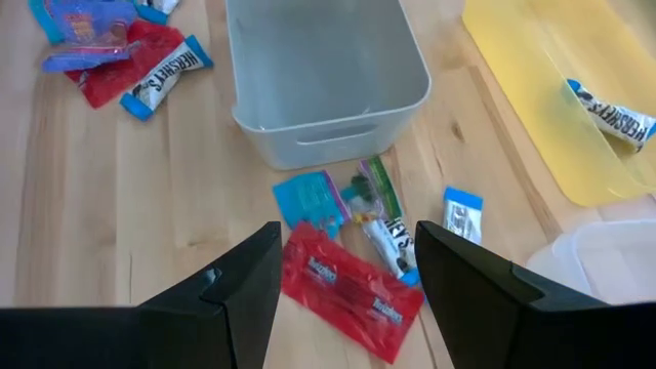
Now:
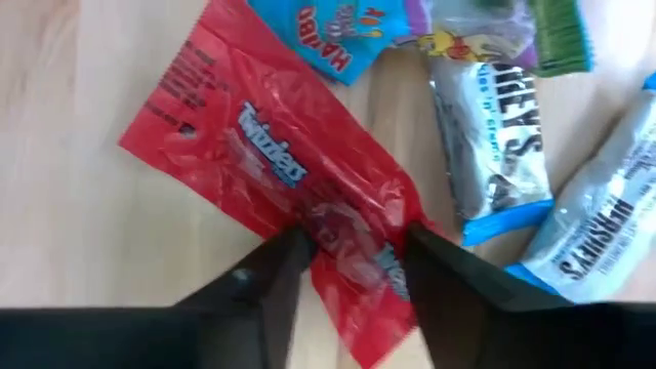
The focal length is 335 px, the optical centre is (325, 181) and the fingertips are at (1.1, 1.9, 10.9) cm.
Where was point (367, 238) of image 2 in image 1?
[366, 297]
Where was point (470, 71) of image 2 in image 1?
[374, 223]
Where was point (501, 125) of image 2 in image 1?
[393, 238]
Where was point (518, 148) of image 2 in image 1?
[403, 245]
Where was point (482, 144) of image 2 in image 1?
[388, 247]
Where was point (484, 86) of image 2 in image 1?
[381, 227]
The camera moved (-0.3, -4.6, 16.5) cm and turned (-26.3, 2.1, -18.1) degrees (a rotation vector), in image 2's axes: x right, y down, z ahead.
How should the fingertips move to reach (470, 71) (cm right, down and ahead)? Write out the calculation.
Same point in image 1: (374, 223)
Lens distortion: small
Without the rotation = (374, 223) rotated by (26.3, -2.1, 18.1) degrees = (372, 80)
Disparity in x = 372 − 470 = -98 px
Pixels from centre = 372 − 325 = 47 px
Depth = (focal length × move right − pixels from centre × move ahead) ÷ disparity = (335 × (-0.3) − 47 × 16.5) ÷ (-98) = (-100.5 − 775.5) ÷ (-98) = -876 ÷ (-98) = 8.9 cm
Right of the camera = (x − centre x) × depth ÷ focal length = (470 − 325) × 8.9 ÷ 335 = 3.9 cm
Down from the camera = (y − centre y) × depth ÷ focal length = (71 − 181) × 8.9 ÷ 335 = -2.9 cm
Offset = (right, down, depth) − fingertips = (3.9, -2.9, 8.9) − (1.1, 1.9, 10.9) = (2.8, -4.8, -2.0) cm
Would the fingertips close on that exact spot? no
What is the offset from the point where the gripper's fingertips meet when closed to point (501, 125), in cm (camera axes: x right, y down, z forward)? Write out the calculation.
Same point in image 1: (393, 238)
Lens distortion: small
Without the rotation = (393, 238) rotated by (26.3, -2.1, 18.1) degrees = (385, 101)
Disparity in x = 385 − 501 = -116 px
Pixels from centre = 385 − 325 = 60 px
Depth = (focal length × move right − pixels from centre × move ahead) ÷ disparity = (335 × (-0.3) − 60 × 16.5) ÷ (-116) = (-100.5 − 990) ÷ (-116) = -1090.5 ÷ (-116) = 9.4 cm
Right of the camera = (x − centre x) × depth ÷ focal length = (501 − 325) × 9.4 ÷ 335 = 4.9 cm
Down from the camera = (y − centre y) × depth ÷ focal length = (125 − 181) × 9.4 ÷ 335 = -1.6 cm
Offset = (right, down, depth) − fingertips = (4.9, -1.6, 9.4) − (1.1, 1.9, 10.9) = (3.8, -3.5, -1.5) cm
Would the fingertips close on that exact spot? no
